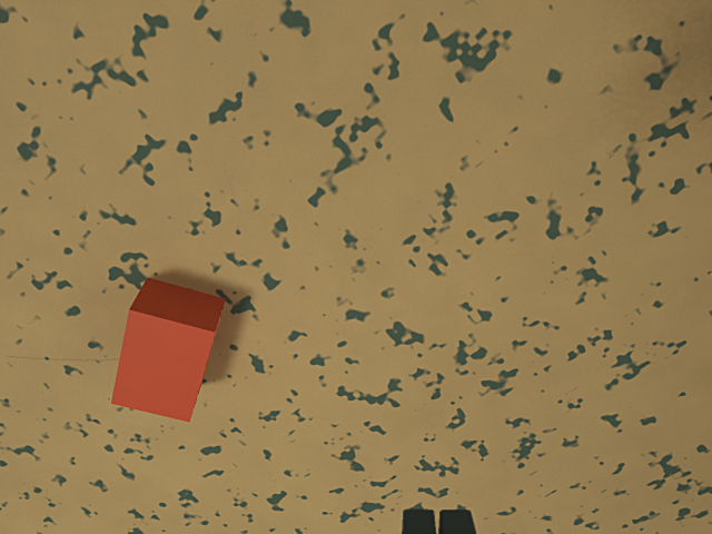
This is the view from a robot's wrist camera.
**The spot at (21, 205) is it farther from camera than the spot at (381, 408)?**
no

**how far between the block at pixel (166, 349) and the spot at (450, 72)
Tell me briefly.**
Looks like 0.155 m.

**Report the point-to-point distance between the spot at (21, 205) and the spot at (613, 309). Tell me briefly.**
The distance is about 0.254 m.

**Of the two, the spot at (450, 72) and the spot at (613, 309), which is closest to the camera? Tell me briefly.**
The spot at (450, 72).

